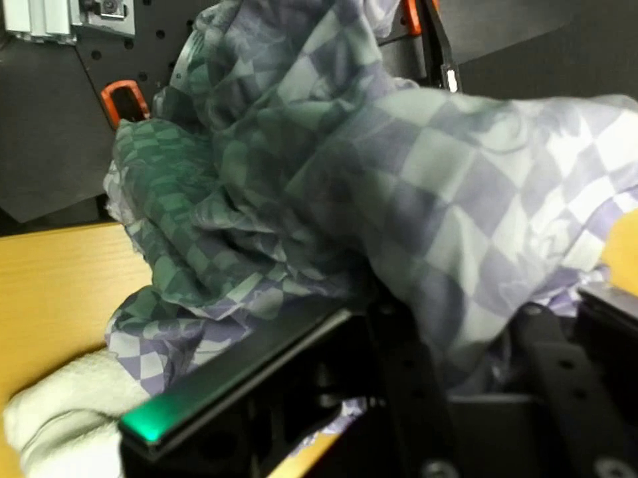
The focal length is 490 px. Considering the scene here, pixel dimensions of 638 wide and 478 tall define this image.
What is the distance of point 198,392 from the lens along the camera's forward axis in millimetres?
93

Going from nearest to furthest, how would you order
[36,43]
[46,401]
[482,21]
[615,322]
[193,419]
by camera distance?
[193,419]
[615,322]
[36,43]
[46,401]
[482,21]

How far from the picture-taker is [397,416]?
7.8 cm

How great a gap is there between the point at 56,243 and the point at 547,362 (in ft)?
1.311

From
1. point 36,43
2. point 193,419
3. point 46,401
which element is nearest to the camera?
point 193,419

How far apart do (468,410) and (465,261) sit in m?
0.037

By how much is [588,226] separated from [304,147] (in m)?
0.082

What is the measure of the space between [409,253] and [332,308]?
0.024m

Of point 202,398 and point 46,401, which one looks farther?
point 46,401

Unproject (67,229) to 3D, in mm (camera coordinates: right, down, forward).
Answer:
(-204, -8, 398)

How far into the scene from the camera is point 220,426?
0.285 feet

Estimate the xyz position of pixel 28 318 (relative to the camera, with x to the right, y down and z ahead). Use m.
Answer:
(-0.239, 0.065, 0.404)

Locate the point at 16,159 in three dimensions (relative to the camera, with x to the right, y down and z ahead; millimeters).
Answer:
(-231, -61, 376)

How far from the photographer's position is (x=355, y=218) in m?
0.132

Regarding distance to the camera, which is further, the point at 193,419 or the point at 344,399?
the point at 344,399

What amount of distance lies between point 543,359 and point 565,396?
12mm

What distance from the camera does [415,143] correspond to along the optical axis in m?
0.125

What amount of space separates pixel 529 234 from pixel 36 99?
0.382 metres

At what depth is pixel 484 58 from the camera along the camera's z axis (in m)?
0.487

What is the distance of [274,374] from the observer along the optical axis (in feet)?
0.327

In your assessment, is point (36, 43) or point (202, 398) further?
point (36, 43)

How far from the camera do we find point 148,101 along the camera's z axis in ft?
1.249

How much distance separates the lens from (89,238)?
405mm
